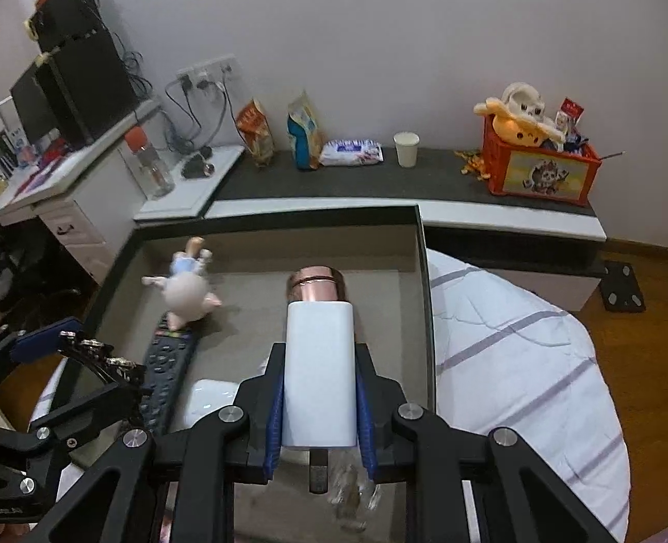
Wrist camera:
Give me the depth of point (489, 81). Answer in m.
About 0.741 m.
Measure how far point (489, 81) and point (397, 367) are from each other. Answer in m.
Somewhere around 0.925 m.
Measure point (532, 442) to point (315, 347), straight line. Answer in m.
My estimate is 0.175 m.
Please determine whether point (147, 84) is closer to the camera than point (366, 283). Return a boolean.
False
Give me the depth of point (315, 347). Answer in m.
Point (315, 347) sits about 0.098 m away.
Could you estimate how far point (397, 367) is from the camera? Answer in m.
That's 0.212 m.
